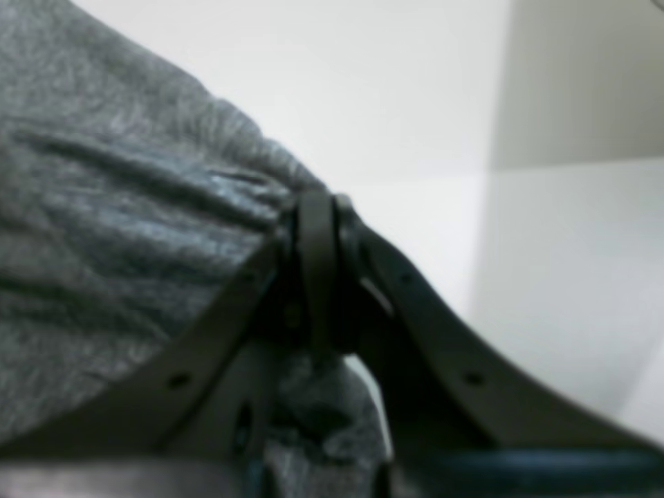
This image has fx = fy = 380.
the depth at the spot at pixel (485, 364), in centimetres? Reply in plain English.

The spot at pixel (485, 364) lies at roughly 6.0 centimetres from the camera.

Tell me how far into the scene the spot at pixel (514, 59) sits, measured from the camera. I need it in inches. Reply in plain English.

The spot at pixel (514, 59) has a depth from the camera of 10.0 inches.

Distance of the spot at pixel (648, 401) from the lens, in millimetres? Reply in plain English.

The distance from the camera to the spot at pixel (648, 401) is 186 millimetres.

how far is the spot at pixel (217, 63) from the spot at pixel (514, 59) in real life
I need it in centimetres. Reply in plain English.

The actual distance between the spot at pixel (514, 59) and the spot at pixel (217, 63) is close to 19.5 centimetres.

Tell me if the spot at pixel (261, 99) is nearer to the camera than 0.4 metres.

yes

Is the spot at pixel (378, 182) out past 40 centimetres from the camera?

no

